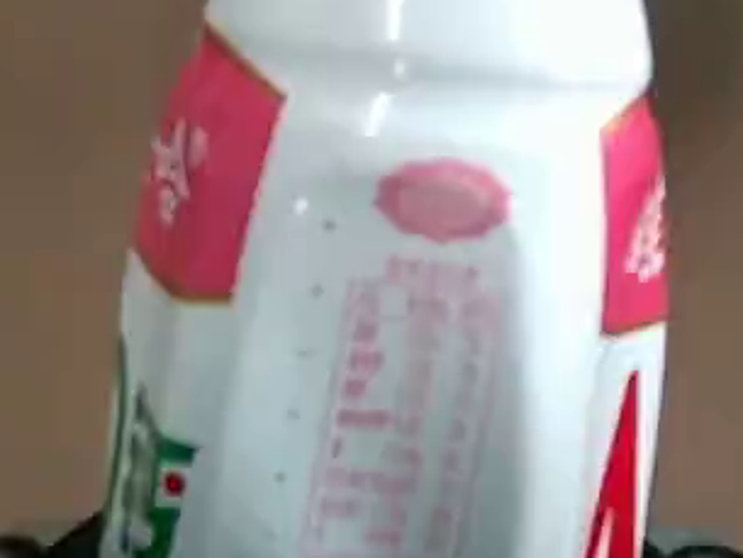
The maximum extent of the red-and-white label at (210,147) is roughly 23 mm.
